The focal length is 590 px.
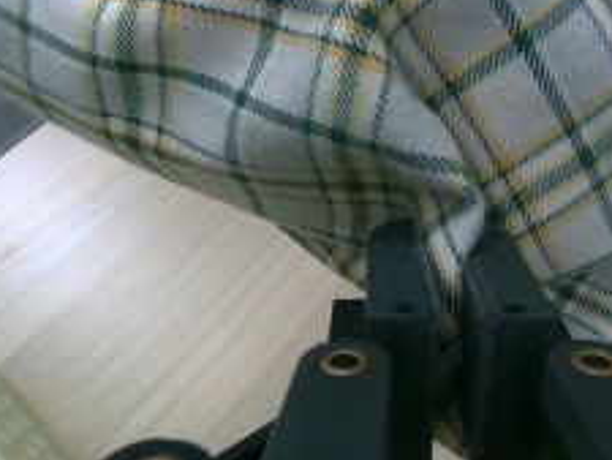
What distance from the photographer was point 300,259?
0.290m

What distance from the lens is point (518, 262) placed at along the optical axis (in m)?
0.082

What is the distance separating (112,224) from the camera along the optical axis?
346 millimetres

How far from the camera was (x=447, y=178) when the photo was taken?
8.5cm

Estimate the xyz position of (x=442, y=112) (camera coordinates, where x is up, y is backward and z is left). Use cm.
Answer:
(1.8, -8.7, -2.1)

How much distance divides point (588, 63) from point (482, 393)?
0.050 m

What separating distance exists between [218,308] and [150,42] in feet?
0.678

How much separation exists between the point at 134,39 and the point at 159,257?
23.6 centimetres

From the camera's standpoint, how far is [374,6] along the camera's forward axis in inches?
3.15

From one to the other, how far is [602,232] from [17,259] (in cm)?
33.3

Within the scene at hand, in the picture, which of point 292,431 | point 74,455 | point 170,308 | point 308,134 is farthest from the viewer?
point 170,308

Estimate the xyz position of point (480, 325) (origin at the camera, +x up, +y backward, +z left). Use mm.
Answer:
(-12, -74, -22)

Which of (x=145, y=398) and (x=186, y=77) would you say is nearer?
(x=186, y=77)

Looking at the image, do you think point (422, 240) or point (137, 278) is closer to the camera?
point (422, 240)

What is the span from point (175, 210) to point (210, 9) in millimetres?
256

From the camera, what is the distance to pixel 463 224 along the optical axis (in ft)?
0.285

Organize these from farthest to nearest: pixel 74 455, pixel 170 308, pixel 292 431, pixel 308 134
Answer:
1. pixel 170 308
2. pixel 74 455
3. pixel 308 134
4. pixel 292 431

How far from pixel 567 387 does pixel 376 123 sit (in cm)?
4.4

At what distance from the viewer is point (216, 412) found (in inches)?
10.06

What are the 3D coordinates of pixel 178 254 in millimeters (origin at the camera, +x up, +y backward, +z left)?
(-13, -316, 65)

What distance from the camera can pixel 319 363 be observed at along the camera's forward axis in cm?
6.7

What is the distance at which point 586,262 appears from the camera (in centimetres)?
9.2

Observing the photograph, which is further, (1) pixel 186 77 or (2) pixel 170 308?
(2) pixel 170 308
